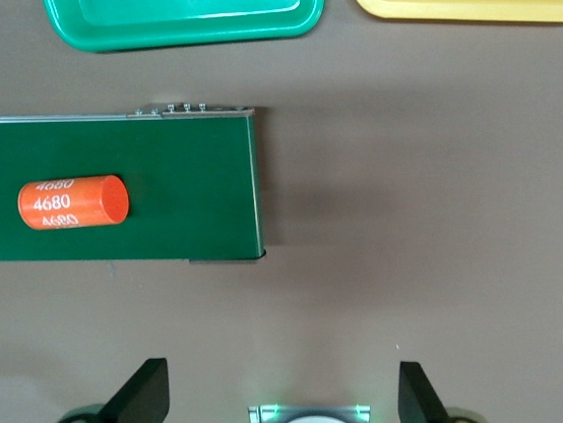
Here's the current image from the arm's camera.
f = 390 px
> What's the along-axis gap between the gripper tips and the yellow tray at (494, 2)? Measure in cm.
21.1
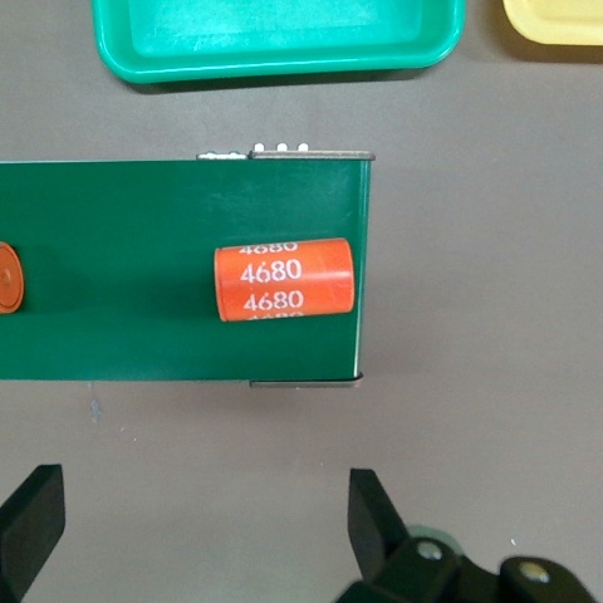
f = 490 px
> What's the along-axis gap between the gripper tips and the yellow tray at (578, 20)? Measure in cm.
19.8
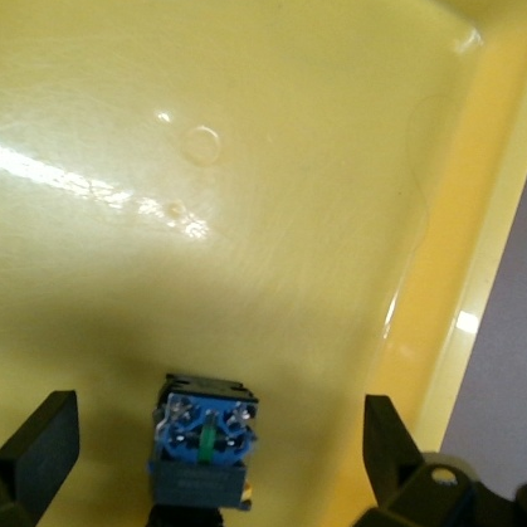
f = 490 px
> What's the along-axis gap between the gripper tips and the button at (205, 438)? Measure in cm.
0.8
